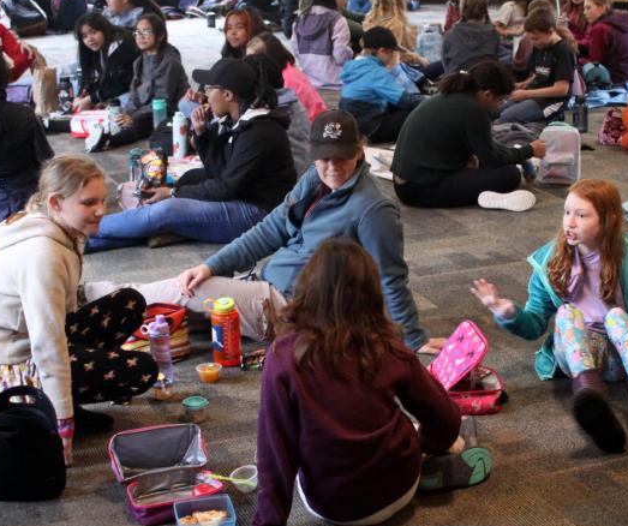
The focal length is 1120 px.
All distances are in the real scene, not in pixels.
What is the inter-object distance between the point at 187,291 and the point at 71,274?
3.02 feet

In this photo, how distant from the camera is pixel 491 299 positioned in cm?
358

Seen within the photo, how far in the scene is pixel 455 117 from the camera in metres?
5.81

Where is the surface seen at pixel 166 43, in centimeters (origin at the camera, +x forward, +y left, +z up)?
(744, 98, 146)

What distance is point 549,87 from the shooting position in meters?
7.58

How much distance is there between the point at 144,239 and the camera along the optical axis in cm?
549

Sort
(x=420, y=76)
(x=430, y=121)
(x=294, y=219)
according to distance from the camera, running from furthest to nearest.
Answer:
(x=420, y=76), (x=430, y=121), (x=294, y=219)

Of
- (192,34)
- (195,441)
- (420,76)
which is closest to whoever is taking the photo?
(195,441)

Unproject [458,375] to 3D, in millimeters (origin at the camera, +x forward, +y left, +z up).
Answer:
(3624, -467, -364)

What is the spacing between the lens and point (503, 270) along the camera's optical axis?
16.7 ft

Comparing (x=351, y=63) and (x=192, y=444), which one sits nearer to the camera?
(x=192, y=444)

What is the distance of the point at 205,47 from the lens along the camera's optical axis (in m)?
12.3

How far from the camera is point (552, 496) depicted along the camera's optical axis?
317 cm

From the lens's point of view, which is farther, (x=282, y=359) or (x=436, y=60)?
(x=436, y=60)

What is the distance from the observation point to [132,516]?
311 centimetres

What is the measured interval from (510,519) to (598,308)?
100cm

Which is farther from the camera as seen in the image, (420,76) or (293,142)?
(420,76)

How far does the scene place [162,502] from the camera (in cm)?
310

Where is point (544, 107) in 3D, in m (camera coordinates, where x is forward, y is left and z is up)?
(7.58, -1.56, 1.05)

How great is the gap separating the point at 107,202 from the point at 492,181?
212 centimetres

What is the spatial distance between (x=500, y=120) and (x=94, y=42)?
112 inches

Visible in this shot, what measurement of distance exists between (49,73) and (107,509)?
224 inches

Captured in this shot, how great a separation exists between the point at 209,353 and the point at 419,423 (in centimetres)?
143
